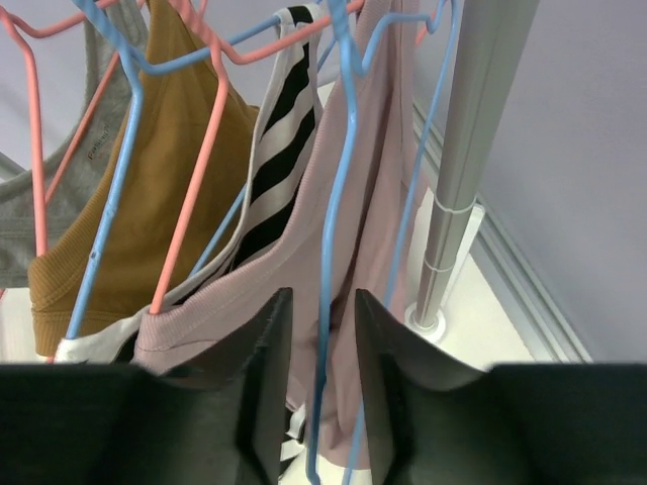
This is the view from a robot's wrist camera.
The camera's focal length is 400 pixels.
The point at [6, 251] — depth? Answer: 27.0 cm
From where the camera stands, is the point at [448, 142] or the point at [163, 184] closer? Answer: the point at [448, 142]
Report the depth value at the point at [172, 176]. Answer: 28.5 cm
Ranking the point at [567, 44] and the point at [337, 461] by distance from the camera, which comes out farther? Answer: the point at [337, 461]
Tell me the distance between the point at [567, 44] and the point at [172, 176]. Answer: 35.3 cm
